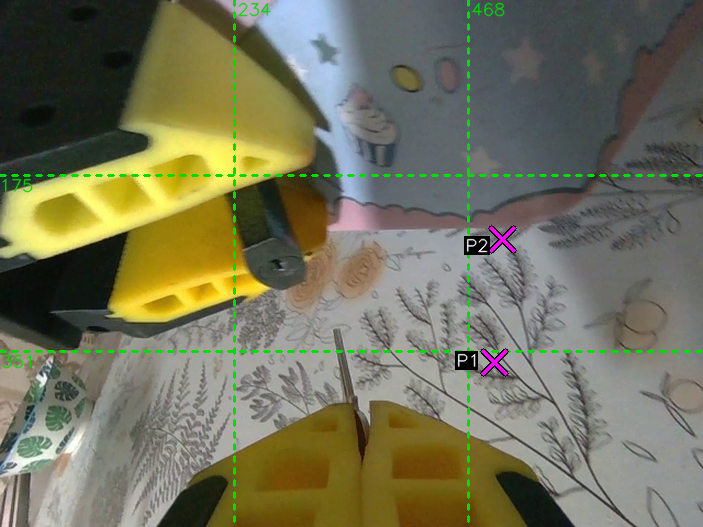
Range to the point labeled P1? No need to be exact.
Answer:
130 millimeters
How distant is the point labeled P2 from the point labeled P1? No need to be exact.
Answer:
44 millimeters
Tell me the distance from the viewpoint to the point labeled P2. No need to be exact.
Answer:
149 millimeters
